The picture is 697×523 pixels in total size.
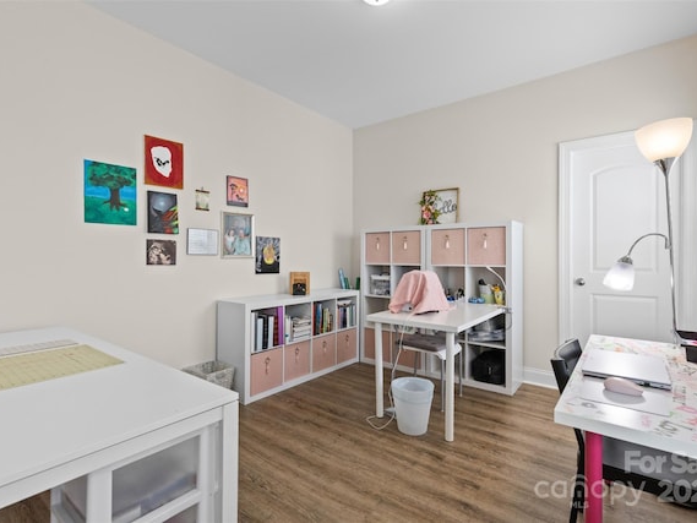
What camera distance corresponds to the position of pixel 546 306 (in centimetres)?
306

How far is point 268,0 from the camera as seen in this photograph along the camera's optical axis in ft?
7.30

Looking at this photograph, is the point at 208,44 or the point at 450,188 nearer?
the point at 208,44

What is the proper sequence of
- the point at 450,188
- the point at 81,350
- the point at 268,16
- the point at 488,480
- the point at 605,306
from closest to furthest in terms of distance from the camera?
the point at 81,350 → the point at 488,480 → the point at 268,16 → the point at 605,306 → the point at 450,188

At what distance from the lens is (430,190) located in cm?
372

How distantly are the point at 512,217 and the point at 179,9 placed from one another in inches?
121

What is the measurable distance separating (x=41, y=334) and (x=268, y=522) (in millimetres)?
1505

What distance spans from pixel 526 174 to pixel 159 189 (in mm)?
3076

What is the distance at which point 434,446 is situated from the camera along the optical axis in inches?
84.5

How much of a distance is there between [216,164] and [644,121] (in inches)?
135

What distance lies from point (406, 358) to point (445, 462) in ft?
5.21

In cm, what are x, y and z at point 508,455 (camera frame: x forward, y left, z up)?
(203, -94, -114)

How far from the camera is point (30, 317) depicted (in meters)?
2.08

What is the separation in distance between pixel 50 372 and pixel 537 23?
10.7 ft

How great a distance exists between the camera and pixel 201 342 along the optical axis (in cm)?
289

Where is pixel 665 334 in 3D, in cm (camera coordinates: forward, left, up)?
(258, -241, -56)

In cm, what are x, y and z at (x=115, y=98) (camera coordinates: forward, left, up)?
(242, 157, 110)

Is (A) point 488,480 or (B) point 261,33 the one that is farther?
(B) point 261,33

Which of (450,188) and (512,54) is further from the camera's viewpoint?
(450,188)

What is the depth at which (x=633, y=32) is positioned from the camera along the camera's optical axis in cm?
244

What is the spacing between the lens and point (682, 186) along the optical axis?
246 cm

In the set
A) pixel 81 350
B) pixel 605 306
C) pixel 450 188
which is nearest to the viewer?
pixel 81 350

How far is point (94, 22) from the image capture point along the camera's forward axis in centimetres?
233
